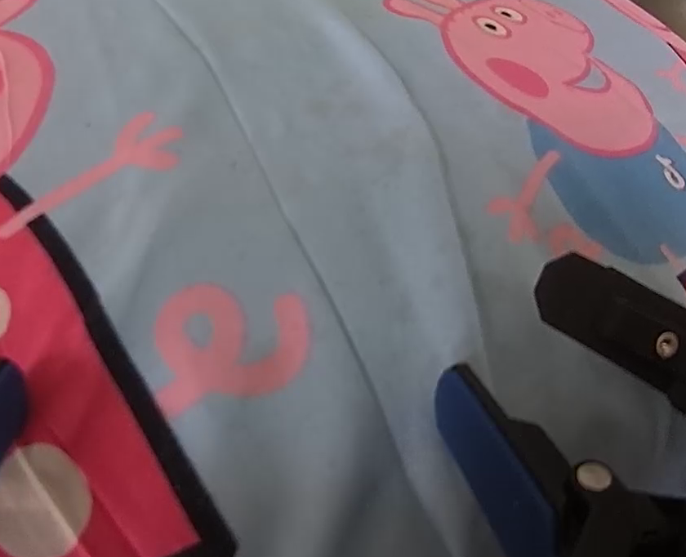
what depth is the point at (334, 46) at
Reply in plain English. About 20.3 cm from the camera.
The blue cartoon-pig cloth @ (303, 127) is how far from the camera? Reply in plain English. It's about 16.5 cm away.
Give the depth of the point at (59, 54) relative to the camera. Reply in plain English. It's 17.5 cm away.
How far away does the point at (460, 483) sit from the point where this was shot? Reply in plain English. The depth is 10.7 cm.
